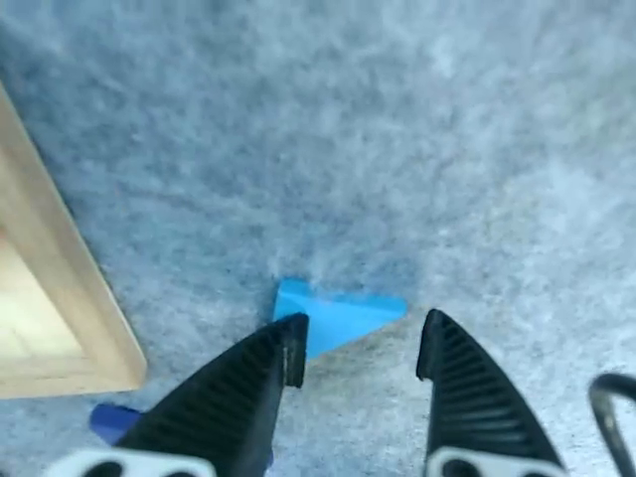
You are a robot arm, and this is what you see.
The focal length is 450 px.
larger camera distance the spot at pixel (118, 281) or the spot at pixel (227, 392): spot at pixel (118, 281)
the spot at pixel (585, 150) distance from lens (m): 0.093
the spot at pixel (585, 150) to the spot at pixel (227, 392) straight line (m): 0.089
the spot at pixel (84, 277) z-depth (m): 0.103
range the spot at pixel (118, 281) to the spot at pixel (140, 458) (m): 0.052
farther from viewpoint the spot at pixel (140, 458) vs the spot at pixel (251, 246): spot at pixel (251, 246)
